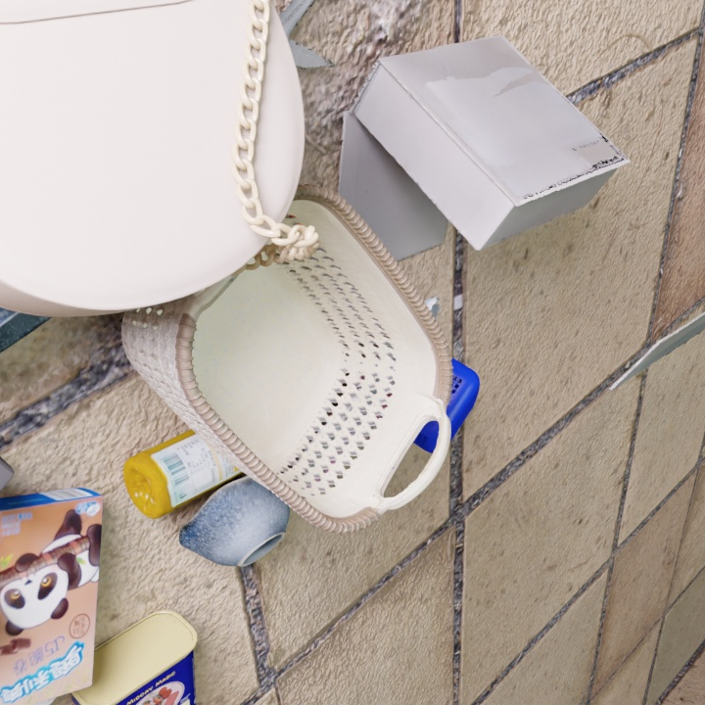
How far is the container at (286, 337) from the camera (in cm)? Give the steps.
Opposite edges: (237, 272), (405, 504)
True size ≈ 20.8 cm
Size in the image = √((405 − 237)² + (504 − 272)²) = 286 px
Focal length ≈ 900 px
Distance = focal length × true size ÷ size in the image = 900 × 20.8 ÷ 286 = 65.5 cm
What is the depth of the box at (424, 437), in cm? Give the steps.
Opposite edges: (330, 318), (330, 488)
True size ≈ 15.8 cm
Size in the image = 488 − 318 = 170 px
Distance = focal length × true size ÷ size in the image = 900 × 15.8 ÷ 170 = 83.6 cm
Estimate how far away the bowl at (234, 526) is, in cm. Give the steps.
Opposite edges: (269, 490), (208, 560)
True size ≈ 8.0 cm
Size in the image = √((269 − 208)² + (560 − 490)²) = 93 px
Distance = focal length × true size ÷ size in the image = 900 × 8.0 ÷ 93 = 77.4 cm
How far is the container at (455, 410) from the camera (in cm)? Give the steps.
Opposite edges: (468, 366), (429, 452)
True size ≈ 9.7 cm
Size in the image = √((468 − 429)² + (452 − 366)²) = 94 px
Distance = focal length × true size ÷ size in the image = 900 × 9.7 ÷ 94 = 92.9 cm
